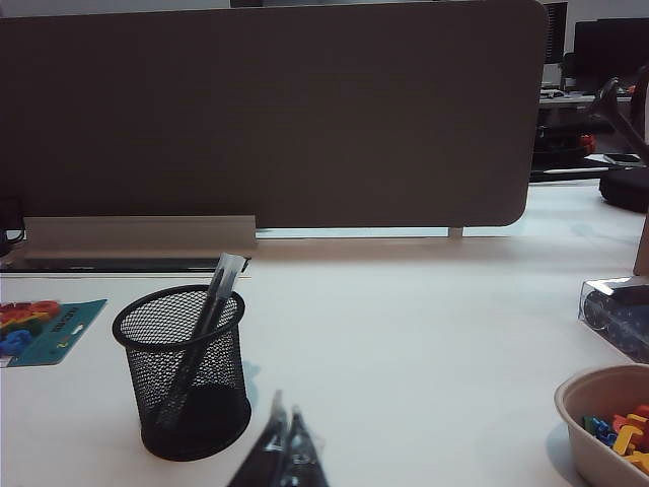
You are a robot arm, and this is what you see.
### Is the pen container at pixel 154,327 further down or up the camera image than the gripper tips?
up

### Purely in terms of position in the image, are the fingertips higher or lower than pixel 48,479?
higher

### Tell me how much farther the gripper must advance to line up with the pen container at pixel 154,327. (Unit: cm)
21.4

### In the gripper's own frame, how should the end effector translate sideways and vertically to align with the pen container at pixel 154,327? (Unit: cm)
13.6 to the left / 16.9 down

